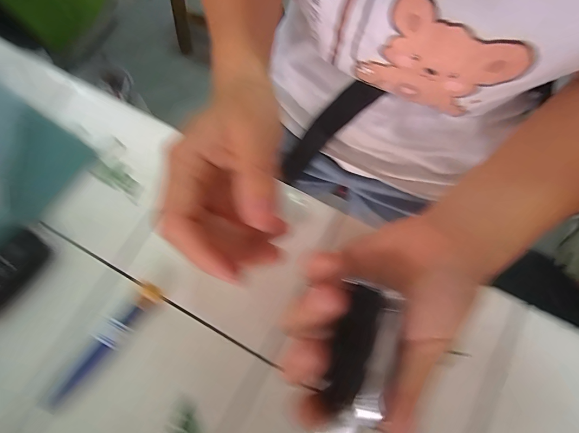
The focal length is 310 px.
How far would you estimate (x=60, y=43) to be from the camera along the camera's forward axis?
103.9cm

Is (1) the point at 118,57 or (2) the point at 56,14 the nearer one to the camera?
(2) the point at 56,14

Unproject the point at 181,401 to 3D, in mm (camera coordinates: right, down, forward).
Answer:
(-64, 109, 183)

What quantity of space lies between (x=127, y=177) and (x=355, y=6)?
0.638 feet

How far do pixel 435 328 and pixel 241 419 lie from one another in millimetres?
120

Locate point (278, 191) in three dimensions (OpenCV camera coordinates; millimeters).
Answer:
(-5, -12, 147)

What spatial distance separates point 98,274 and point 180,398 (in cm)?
9.5

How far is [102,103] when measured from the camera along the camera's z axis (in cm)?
24.6

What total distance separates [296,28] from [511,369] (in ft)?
1.13

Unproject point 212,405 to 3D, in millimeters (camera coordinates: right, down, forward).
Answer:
(-45, 110, 181)

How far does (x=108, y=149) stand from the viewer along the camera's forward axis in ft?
0.75

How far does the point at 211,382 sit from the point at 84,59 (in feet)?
4.37

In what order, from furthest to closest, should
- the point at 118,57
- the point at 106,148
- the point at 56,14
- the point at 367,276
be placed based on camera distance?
the point at 118,57
the point at 56,14
the point at 106,148
the point at 367,276

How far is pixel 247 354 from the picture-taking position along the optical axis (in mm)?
188

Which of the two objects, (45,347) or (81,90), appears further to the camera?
(81,90)

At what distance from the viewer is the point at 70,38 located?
1078 mm

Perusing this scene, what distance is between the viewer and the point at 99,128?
239mm

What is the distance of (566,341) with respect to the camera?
183 millimetres

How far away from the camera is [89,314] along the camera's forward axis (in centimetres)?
19.7

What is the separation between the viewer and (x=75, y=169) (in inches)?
8.71

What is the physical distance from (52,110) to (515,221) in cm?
33.1

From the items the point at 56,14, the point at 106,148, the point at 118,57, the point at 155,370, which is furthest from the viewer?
the point at 118,57
